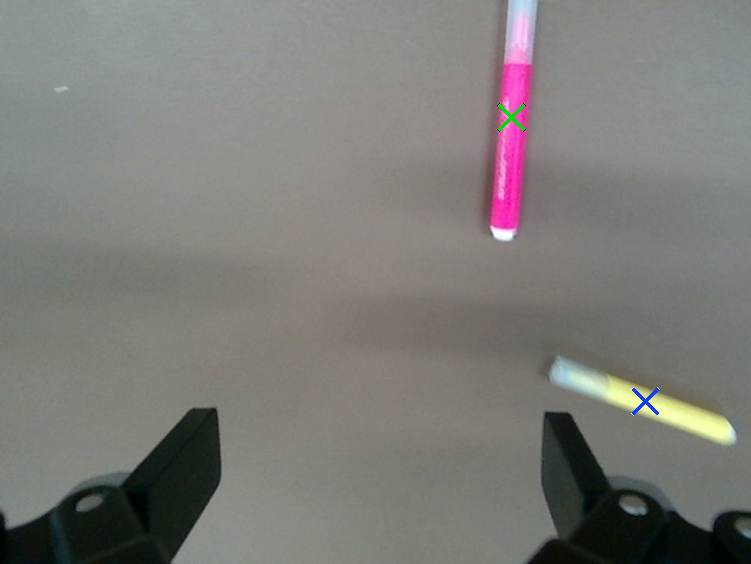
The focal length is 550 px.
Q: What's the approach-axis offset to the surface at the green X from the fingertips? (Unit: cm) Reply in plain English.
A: I'd say 14.7 cm.
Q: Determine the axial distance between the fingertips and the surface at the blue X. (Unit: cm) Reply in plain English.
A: Still 17.3 cm.
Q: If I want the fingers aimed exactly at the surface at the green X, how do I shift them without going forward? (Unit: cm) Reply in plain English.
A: Jog 6.0 cm to the right and 10.2 cm up.
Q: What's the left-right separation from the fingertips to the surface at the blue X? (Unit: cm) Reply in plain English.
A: That's 15.2 cm to the right.
